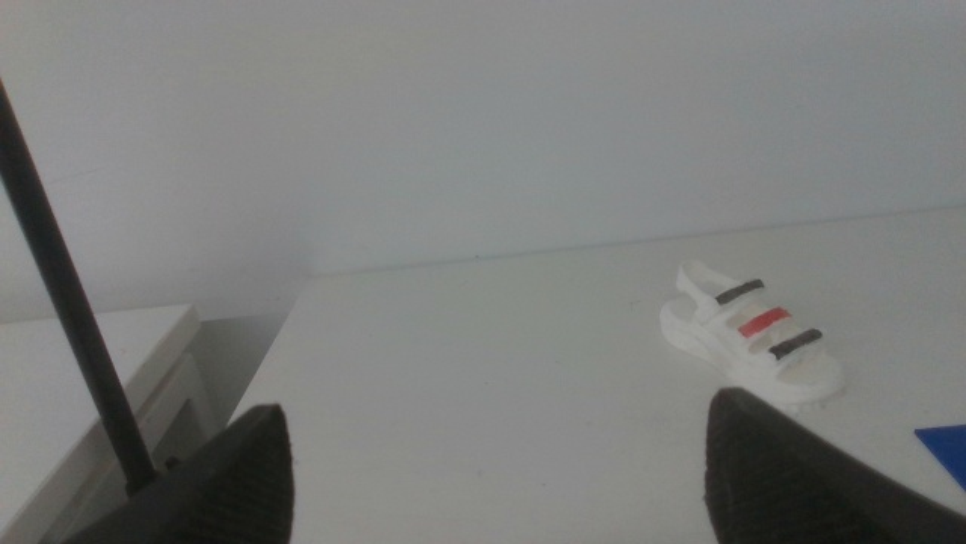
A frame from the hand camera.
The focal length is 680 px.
With respect to the gripper tips, the lateral displacement of the shoe @ column 753, row 333 is 16.1 centimeters to the right.
The forward distance from the fingertips along the approach axis to the shoe @ column 753, row 333 is 27.1 centimeters.
